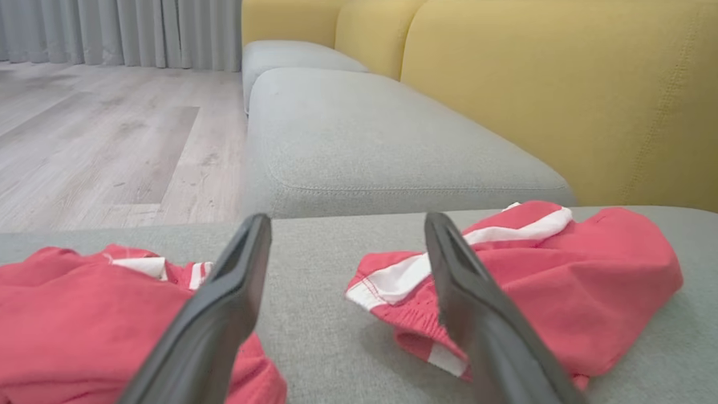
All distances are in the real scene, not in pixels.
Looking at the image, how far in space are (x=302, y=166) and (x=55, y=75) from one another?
2.82m

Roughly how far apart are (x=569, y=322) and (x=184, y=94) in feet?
8.41

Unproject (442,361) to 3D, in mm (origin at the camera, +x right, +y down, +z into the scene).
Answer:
(47, 90, 224)

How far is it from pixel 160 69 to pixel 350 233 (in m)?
3.29

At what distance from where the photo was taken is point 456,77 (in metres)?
1.19

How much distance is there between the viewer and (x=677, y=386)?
0.771 ft

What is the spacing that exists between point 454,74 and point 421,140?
1.916 ft

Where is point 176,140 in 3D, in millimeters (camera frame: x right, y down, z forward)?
(-767, -257, 1613)

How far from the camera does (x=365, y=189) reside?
22.75 inches

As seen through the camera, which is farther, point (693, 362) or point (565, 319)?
point (693, 362)

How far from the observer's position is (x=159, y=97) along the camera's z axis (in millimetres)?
2234

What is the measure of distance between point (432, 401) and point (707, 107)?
715mm

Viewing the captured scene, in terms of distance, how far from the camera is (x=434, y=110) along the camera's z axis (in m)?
1.00

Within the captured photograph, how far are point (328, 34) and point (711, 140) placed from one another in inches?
90.45

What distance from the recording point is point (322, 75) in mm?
1303

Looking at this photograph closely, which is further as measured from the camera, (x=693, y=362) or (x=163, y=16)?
(x=163, y=16)

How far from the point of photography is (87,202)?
1081 mm

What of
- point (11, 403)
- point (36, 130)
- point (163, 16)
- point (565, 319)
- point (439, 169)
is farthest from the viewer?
point (163, 16)

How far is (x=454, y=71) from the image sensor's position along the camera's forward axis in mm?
1196

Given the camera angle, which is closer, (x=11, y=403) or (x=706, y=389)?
(x=11, y=403)

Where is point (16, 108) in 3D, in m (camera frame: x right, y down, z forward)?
(-1.648, -0.448, 1.775)

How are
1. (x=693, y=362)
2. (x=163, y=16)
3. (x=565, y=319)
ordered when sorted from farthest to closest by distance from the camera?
(x=163, y=16), (x=693, y=362), (x=565, y=319)

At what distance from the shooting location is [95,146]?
1470mm
